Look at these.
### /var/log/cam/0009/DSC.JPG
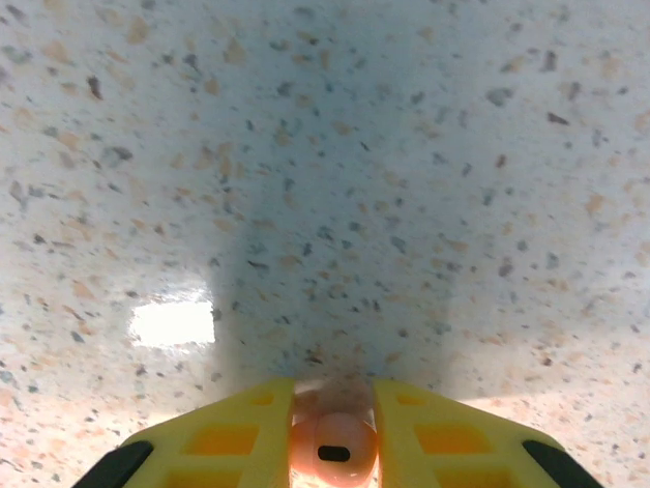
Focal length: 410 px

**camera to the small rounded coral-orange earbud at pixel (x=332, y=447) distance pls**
About 84 mm.

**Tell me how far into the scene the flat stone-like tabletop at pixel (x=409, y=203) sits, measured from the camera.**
About 79 mm.

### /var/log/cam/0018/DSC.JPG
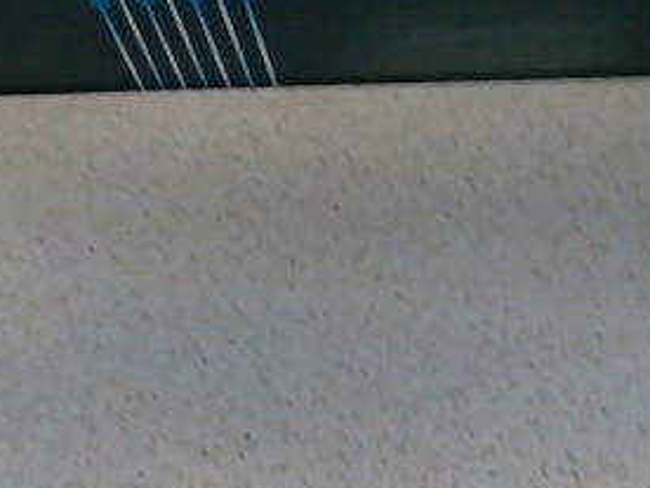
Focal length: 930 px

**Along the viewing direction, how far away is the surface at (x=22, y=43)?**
About 705 mm.

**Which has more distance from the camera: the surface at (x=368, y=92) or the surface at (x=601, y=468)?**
The surface at (x=368, y=92).

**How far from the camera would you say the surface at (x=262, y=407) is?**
About 525 mm.

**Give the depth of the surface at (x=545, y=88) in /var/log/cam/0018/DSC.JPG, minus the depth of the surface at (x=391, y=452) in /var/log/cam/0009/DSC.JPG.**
552 mm.

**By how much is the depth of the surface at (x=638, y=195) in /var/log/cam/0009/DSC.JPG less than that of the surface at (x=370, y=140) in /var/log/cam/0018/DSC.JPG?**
547 mm.

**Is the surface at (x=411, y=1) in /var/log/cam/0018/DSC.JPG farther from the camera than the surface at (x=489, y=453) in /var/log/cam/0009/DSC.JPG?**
Yes.

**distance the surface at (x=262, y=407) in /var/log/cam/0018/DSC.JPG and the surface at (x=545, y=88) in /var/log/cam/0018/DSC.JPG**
About 273 mm.

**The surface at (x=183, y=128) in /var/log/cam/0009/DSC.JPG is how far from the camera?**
About 73 mm.

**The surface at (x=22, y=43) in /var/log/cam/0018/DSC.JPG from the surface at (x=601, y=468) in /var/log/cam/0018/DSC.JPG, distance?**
About 514 mm.

